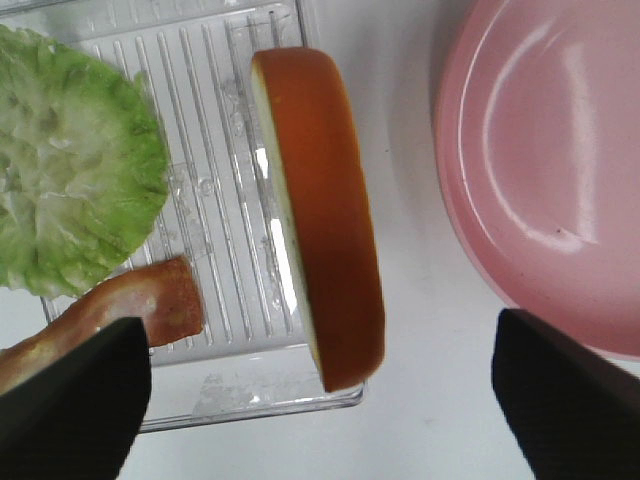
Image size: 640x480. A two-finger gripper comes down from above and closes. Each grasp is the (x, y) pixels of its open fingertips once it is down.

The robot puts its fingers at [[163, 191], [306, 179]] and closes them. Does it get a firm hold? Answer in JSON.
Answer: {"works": false, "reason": "finger_hits_object"}

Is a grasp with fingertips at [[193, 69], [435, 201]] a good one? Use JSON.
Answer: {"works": true}

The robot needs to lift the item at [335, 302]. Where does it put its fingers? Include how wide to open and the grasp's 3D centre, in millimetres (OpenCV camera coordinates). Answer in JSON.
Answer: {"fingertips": [[265, 225], [407, 199]], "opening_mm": 41, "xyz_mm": [5, -2, 142]}

